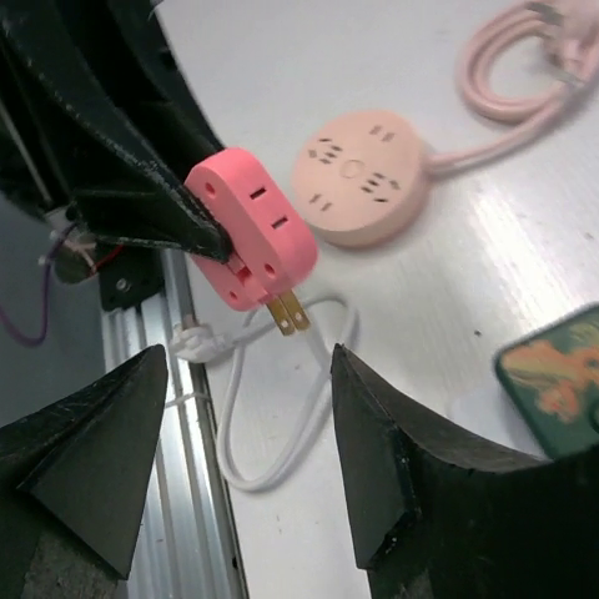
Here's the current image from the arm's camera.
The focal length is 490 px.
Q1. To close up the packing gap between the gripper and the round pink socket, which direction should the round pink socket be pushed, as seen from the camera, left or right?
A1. left

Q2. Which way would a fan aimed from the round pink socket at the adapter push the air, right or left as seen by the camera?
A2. left

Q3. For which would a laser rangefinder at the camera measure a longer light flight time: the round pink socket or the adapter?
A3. the round pink socket

